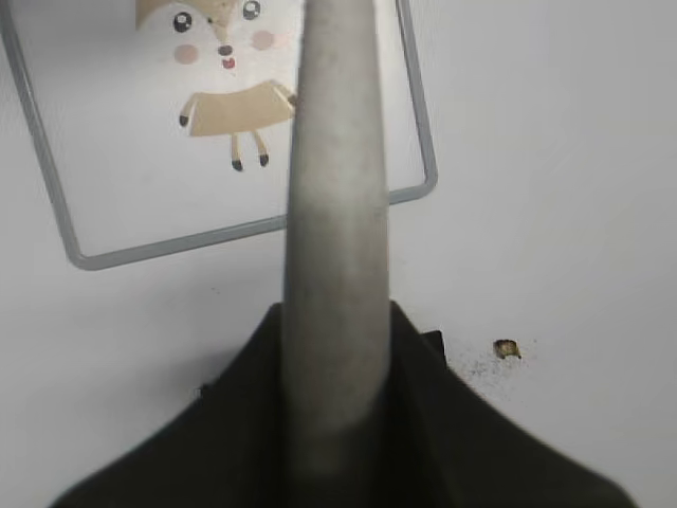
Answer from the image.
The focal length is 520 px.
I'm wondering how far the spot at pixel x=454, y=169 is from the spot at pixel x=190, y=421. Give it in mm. 278 mm
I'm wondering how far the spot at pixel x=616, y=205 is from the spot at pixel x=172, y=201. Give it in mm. 283 mm
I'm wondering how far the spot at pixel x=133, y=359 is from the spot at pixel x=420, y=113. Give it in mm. 232 mm
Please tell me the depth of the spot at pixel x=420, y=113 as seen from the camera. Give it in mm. 316 mm
